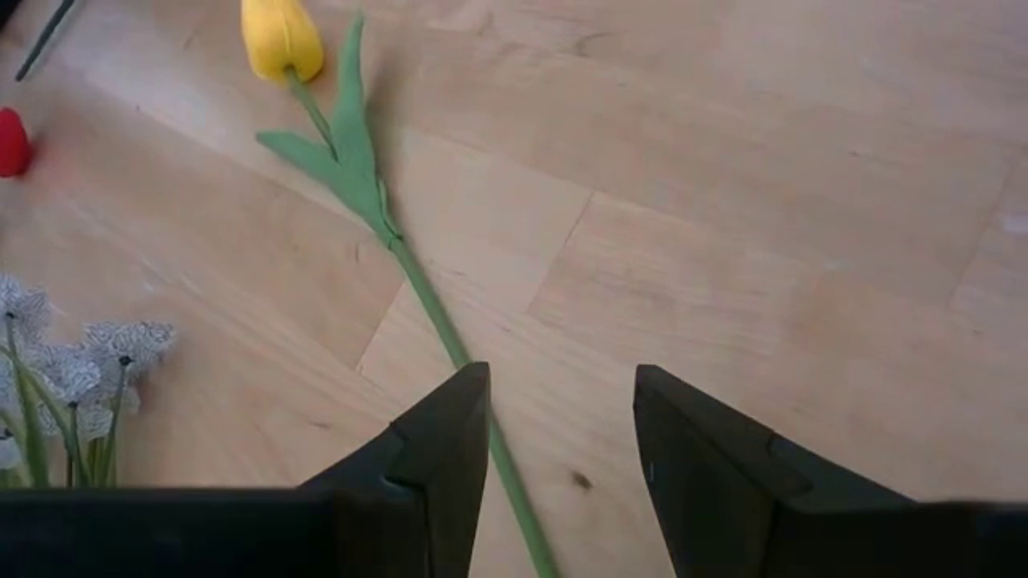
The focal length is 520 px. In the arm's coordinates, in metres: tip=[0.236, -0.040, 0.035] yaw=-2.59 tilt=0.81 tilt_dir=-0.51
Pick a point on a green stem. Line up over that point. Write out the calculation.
Green stem: at (540, 553)
Where the gripper would land: (625, 403)
Gap right in the picture: about -0.026 m
Gap up in the picture: about -0.040 m
Picture right, in the arm's axes = (cos(yaw), sin(yaw)) = (cos(-2.59), sin(-2.59)) = (-0.852, -0.524)
Picture up, in the arm's axes = (-sin(yaw), cos(yaw)) = (0.524, -0.852)
Move = gap right * picture right + gap up * picture up = -0.026 * (-0.852, -0.524) + (-0.040) * (0.524, -0.852) = (0.001, 0.048) m
Target = tip + move = (0.236, -0.040) + (0.001, 0.048) = (0.237, 0.008) m
Length of the move = sqrt(0.001^2 + 0.048^2) = 0.048 m
Lined up before moving (within 0.02 m)? 0.048 >= 0.02, so no
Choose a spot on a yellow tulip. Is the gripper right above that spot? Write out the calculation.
Yellow tulip: at (280, 31)
Where the gripper would land: (625, 403)
Gap right in the picture: about -0.135 m
Gap up in the picture: about 0.165 m
Picture right, in the arm's axes = (cos(yaw), sin(yaw)) = (cos(-2.59), sin(-2.59)) = (-0.852, -0.524)
Picture up, in the arm's axes = (-sin(yaw), cos(yaw)) = (0.524, -0.852)
Move = gap right * picture right + gap up * picture up = -0.135 * (-0.852, -0.524) + 0.165 * (0.524, -0.852) = (0.201, -0.070) m
Target = tip + move = (0.236, -0.040) + (0.201, -0.070) = (0.437, -0.110) m
Length of the move = sqrt(0.201^2 + (-0.070)^2) = 0.213 m
Lined up (within 0.02 m)? 0.213 >= 0.02, so no
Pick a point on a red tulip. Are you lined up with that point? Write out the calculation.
Red tulip: at (16, 150)
Where the gripper would land: (625, 403)
Gap right in the picture: about -0.393 m
Gap up in the picture: about 0.182 m
Picture right, in the arm's axes = (cos(yaw), sin(yaw)) = (cos(-2.59), sin(-2.59)) = (-0.852, -0.524)
Picture up, in the arm's axes = (-sin(yaw), cos(yaw)) = (0.524, -0.852)
Move = gap right * picture right + gap up * picture up = -0.393 * (-0.852, -0.524) + 0.182 * (0.524, -0.852) = (0.430, 0.051) m
Target = tip + move = (0.236, -0.040) + (0.430, 0.051) = (0.666, 0.011) m
Length of the move = sqrt(0.430^2 + 0.051^2) = 0.433 m
Lined up (within 0.02 m)? 0.433 >= 0.02, so no
